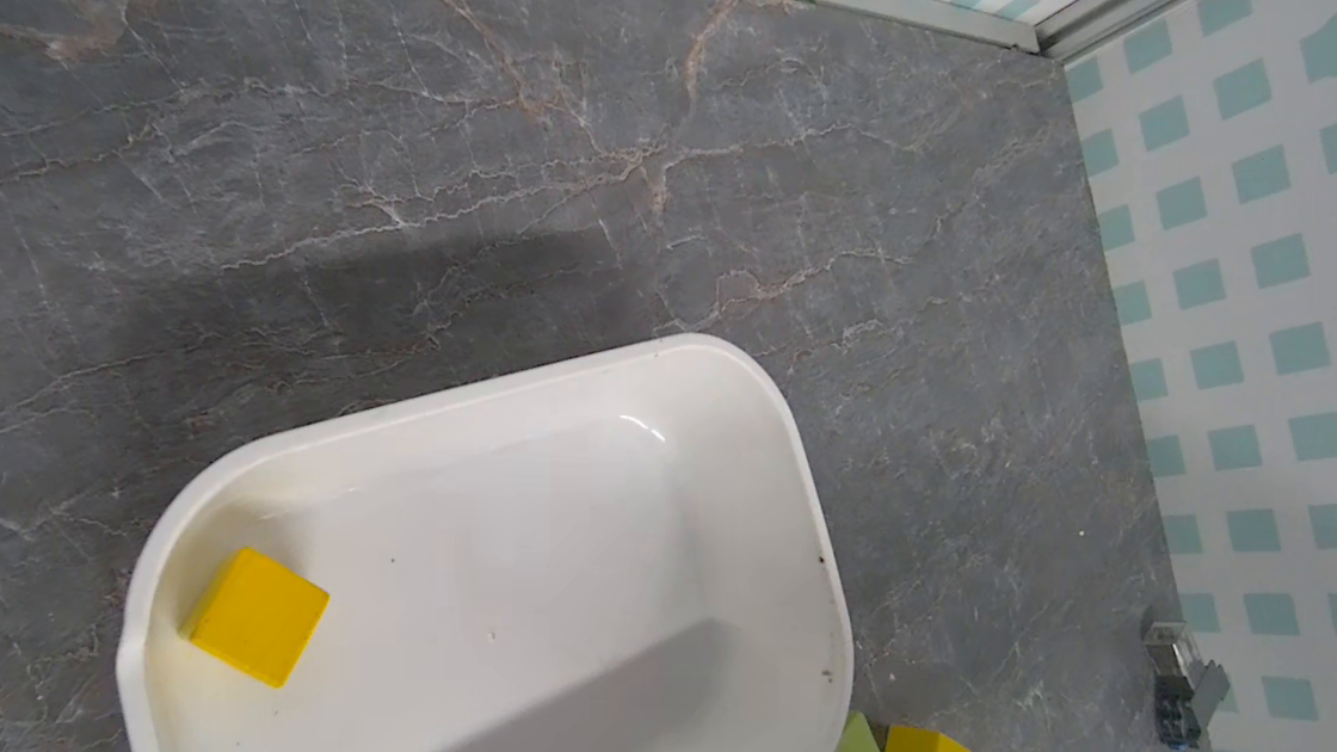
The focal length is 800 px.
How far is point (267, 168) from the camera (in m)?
0.29
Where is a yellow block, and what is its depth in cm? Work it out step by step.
Location: (259, 609)
Opposite edges: (209, 589), (307, 642)
Span in the image = sqrt((307 - 209)^2 + (642 - 589)^2) = 111 px
Real span: about 3.1 cm
Distance = focal length * real span / span in the image = 800 * 3.1 / 111 = 22.3 cm
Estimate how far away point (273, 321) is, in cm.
28.0
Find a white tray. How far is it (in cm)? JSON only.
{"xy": [570, 688], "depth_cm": 31.8}
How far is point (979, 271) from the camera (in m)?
0.53
